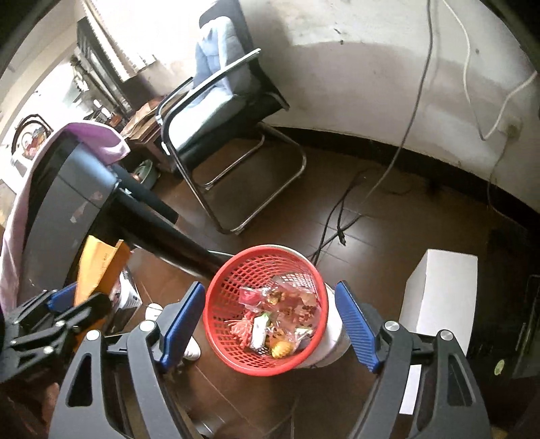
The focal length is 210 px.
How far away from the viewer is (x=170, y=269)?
1.03 metres

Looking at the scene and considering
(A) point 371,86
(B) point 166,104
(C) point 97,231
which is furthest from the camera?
(B) point 166,104

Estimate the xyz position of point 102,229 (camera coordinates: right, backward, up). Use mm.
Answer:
(-235, -218, 1)

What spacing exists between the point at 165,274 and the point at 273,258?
0.92 m

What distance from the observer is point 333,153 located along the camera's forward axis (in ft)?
3.12

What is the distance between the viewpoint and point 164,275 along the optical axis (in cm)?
103.0

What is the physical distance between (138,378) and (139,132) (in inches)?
65.44

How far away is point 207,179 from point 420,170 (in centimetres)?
120.4

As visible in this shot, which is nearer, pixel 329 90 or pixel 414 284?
pixel 414 284

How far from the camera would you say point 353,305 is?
3.60 inches

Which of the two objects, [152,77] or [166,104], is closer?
[166,104]

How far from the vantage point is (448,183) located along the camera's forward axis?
63.1 centimetres

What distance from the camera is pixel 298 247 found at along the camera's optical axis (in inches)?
31.99

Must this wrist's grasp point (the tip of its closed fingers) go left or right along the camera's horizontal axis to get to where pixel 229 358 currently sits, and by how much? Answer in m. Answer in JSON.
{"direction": "left", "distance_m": 0.067}

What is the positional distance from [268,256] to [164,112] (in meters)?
1.01

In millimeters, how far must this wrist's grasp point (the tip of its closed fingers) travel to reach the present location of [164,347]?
79

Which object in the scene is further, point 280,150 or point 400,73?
point 280,150

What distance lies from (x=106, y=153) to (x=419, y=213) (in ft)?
3.02

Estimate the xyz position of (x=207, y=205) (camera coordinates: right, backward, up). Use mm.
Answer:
(-250, -768, 92)

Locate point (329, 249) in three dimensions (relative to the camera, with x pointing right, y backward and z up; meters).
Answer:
(0.214, -0.757, -0.072)

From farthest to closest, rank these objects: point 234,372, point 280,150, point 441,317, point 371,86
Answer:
point 280,150 → point 234,372 → point 371,86 → point 441,317

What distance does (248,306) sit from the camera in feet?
1.18

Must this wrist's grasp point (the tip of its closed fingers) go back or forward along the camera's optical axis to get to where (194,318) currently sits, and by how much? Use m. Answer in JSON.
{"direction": "back", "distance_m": 0.035}

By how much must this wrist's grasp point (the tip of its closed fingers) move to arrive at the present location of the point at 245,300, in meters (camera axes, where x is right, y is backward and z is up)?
(-0.049, -0.235, -0.093)

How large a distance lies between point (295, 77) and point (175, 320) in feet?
3.04

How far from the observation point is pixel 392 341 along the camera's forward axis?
2.48 inches

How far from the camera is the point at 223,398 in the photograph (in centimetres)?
60.2
